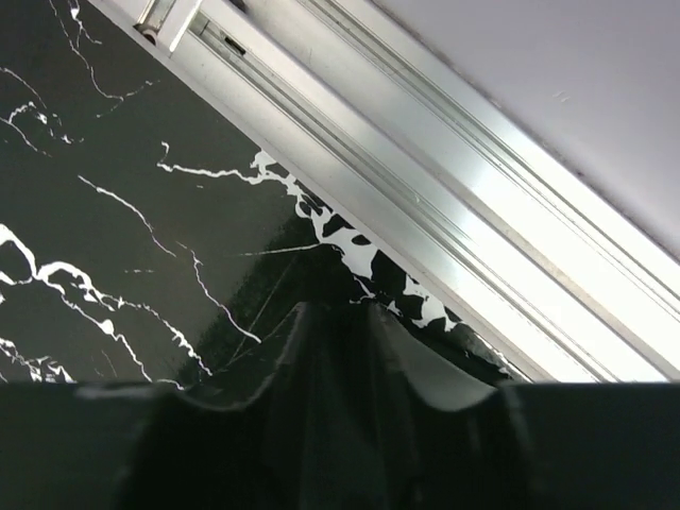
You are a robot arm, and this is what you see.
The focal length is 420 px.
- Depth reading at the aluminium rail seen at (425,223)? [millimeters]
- Approx. 156 mm.
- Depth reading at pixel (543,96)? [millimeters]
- Approx. 170 mm.
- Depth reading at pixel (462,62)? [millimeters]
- Approx. 172 mm.
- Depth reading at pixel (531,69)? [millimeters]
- Approx. 169 mm.
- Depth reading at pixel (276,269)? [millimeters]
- Approx. 167 mm.
